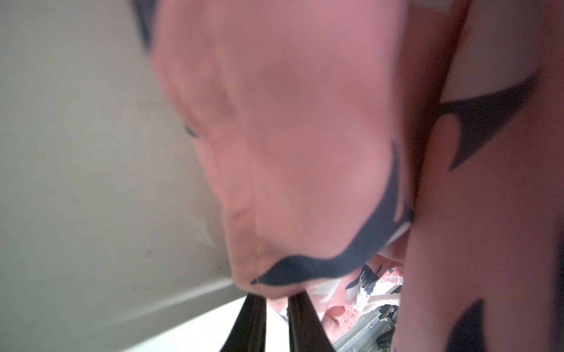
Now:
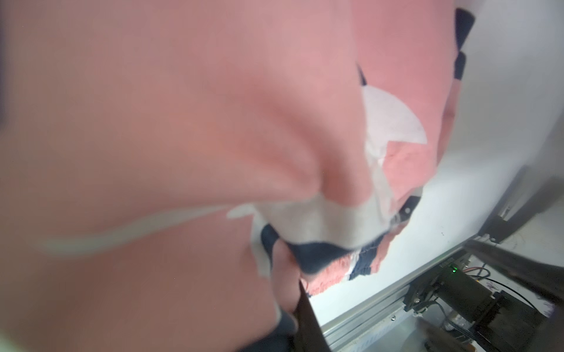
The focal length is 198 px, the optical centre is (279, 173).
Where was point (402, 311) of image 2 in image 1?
[376, 319]
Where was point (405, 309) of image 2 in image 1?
[379, 316]
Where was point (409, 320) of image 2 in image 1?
[380, 324]
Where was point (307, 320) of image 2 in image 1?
on the gripper
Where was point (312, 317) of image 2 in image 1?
on the gripper
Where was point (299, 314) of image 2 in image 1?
on the gripper
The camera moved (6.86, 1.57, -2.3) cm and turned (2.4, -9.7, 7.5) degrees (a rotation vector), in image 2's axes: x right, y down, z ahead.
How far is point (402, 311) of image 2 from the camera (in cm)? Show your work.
In image 1: (376, 319)
Lens distortion: small, but non-square pixels can throw off triangulation
Estimated depth: about 36.3 cm
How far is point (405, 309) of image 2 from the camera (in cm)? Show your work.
In image 1: (379, 316)
Lens distortion: small, but non-square pixels can throw off triangulation
Estimated depth: about 35.3 cm
